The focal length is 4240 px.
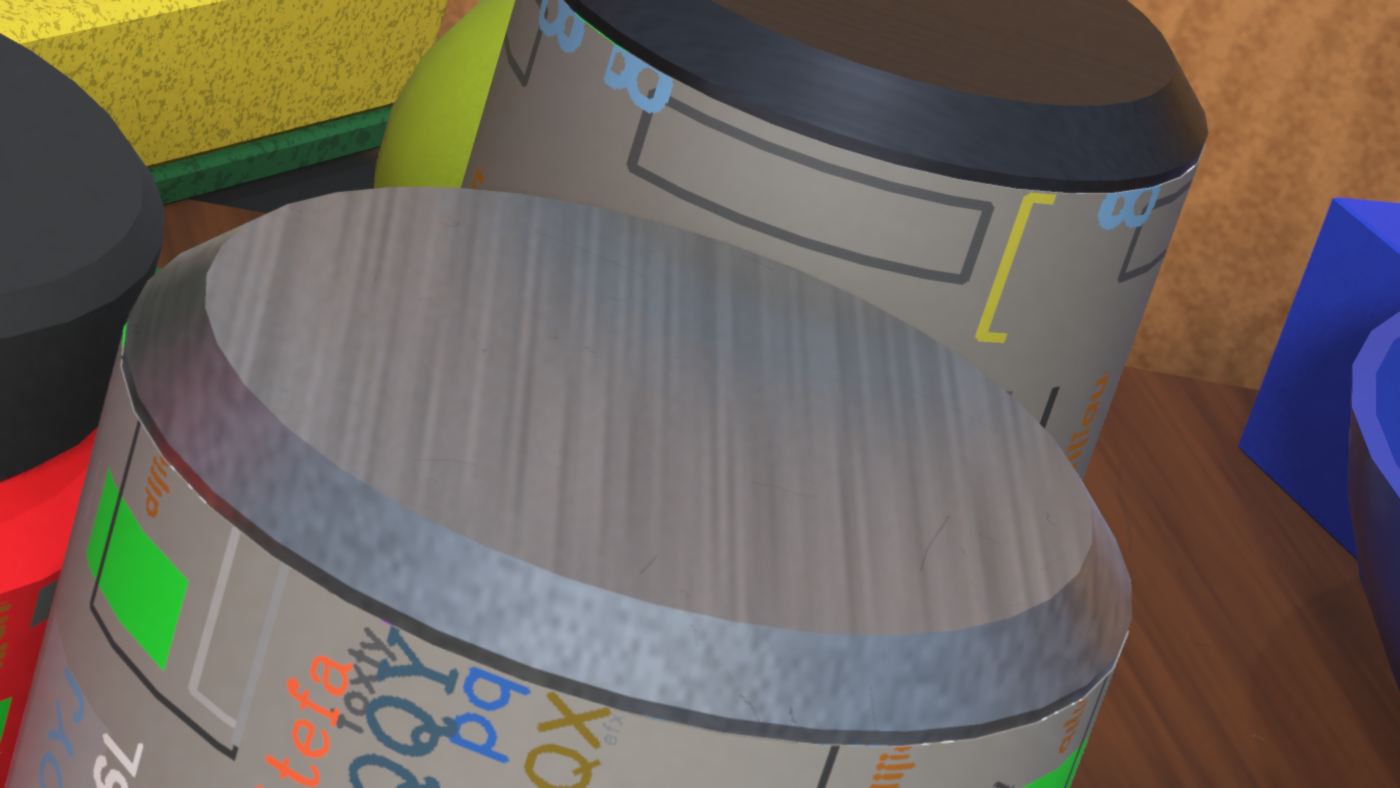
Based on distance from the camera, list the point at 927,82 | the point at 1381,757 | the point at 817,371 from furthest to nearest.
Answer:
the point at 1381,757, the point at 927,82, the point at 817,371

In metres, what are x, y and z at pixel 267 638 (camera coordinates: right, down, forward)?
(-0.025, 0.014, 0.244)

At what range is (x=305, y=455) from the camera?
0.246 m

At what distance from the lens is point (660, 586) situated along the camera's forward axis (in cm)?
24.3

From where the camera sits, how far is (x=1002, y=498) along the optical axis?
10.54 inches

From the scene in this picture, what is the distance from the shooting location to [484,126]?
320 mm

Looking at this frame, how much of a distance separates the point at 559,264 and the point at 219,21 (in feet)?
0.982

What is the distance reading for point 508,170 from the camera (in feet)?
1.027

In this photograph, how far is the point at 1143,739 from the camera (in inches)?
20.61

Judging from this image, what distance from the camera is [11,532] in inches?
10.99

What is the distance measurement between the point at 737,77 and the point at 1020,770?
2.55 inches

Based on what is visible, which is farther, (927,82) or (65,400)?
(927,82)

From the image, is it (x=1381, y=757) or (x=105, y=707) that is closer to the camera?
(x=105, y=707)

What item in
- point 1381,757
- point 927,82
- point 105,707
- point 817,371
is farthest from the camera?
point 1381,757

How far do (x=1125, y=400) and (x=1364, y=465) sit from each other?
129mm

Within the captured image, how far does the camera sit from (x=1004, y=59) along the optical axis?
308mm

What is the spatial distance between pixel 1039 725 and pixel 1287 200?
28.57 inches

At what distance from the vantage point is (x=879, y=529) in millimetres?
258

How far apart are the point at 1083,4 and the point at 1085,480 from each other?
10.59 inches

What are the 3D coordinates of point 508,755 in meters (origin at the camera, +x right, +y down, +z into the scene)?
(-0.011, 0.020, 0.240)

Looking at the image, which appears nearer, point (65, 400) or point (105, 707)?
point (105, 707)

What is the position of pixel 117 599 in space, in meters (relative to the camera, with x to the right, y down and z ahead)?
(-0.035, 0.012, 0.255)

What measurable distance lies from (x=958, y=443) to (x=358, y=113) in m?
0.352
